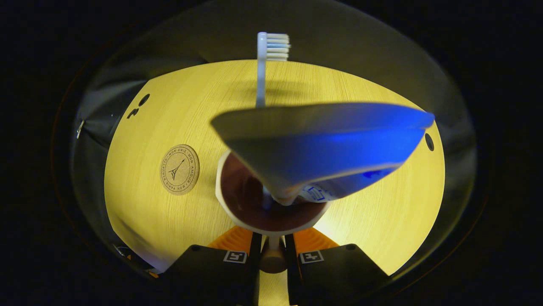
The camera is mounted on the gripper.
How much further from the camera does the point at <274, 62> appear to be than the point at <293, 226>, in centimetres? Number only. 16.4
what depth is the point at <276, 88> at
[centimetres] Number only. 21.9
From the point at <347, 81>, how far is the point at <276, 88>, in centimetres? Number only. 16.3
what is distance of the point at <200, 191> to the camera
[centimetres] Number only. 17.7
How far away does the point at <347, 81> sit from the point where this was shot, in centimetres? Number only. 22.1
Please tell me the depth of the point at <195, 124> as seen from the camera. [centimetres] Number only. 20.7
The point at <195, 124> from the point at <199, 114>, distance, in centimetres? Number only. 2.2
